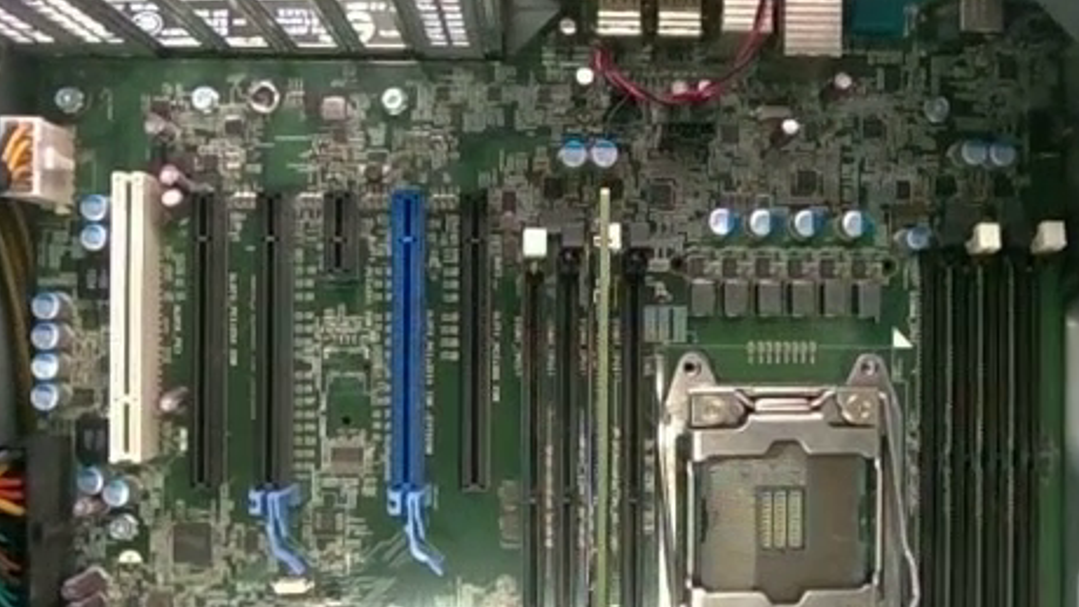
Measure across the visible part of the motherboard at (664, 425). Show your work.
True size: about 31.0 cm
Edges: (73, 444), (1060, 413)
Size in the image = sqrt((1060 - 73)^2 + (444 - 413)^2) = 987 px
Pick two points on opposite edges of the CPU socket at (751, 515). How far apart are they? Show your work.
True size: about 7.5 cm
Edges: (665, 517), (904, 514)
Size in the image = sqrt((904 - 665)^2 + (517 - 514)^2) = 239 px
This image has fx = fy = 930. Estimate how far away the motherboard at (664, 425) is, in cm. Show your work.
Distance from the camera = focal length * true size / size in the image = 930 * 31.0 / 987 = 29.2 cm
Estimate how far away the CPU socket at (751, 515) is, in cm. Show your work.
Distance from the camera = focal length * true size / size in the image = 930 * 7.5 / 239 = 29.2 cm
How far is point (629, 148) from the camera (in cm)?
29.1
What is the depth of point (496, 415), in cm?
28.9
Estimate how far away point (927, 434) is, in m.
0.289
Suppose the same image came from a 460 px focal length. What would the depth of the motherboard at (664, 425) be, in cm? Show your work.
Distance from the camera = focal length * true size / size in the image = 460 * 31.0 / 987 = 14.4 cm
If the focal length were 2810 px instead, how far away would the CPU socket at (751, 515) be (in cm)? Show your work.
Distance from the camera = focal length * true size / size in the image = 2810 * 7.5 / 239 = 88.2 cm
